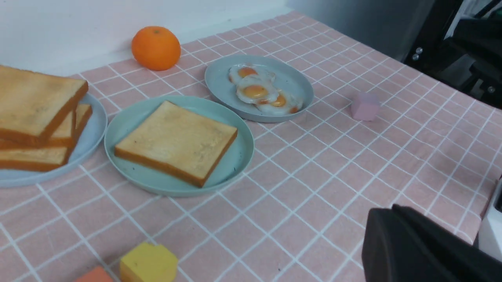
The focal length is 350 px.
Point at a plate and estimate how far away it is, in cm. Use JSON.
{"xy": [157, 182], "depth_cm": 41.2}
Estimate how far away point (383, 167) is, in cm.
52.2
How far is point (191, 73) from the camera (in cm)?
62.3
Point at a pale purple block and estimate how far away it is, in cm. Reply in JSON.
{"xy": [365, 106], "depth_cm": 58.5}
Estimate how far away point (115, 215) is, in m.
0.370
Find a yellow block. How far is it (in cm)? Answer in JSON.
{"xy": [149, 264], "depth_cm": 30.4}
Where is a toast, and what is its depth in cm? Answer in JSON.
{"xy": [180, 141], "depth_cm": 45.1}
